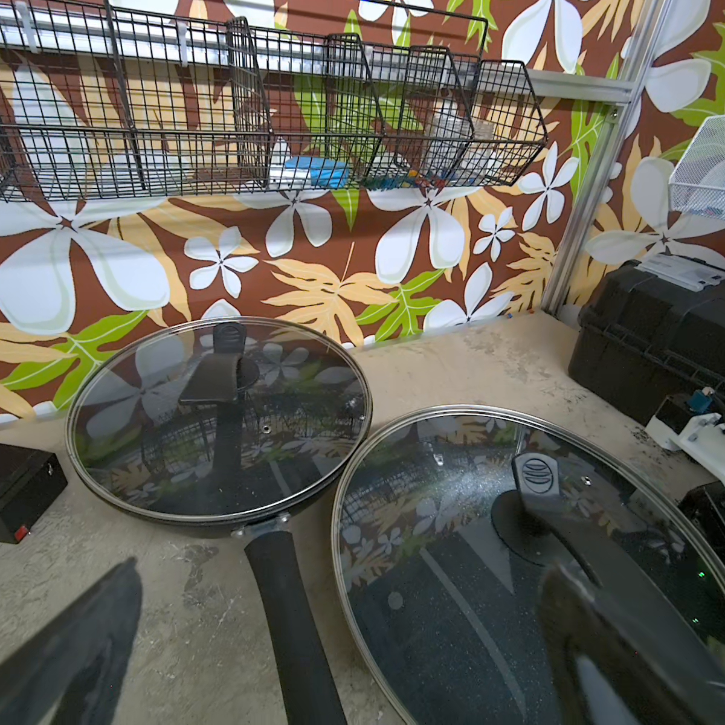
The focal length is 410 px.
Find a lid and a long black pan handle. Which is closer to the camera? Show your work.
Lid: pixel (406, 502), depth ≈ 36.1 cm
Long black pan handle: pixel (302, 666), depth ≈ 23.0 cm
Depths: 23.0 < 36.1
Closer to the camera: long black pan handle
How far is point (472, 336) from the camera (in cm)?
76.2
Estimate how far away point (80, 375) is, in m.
0.55
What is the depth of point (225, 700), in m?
0.30
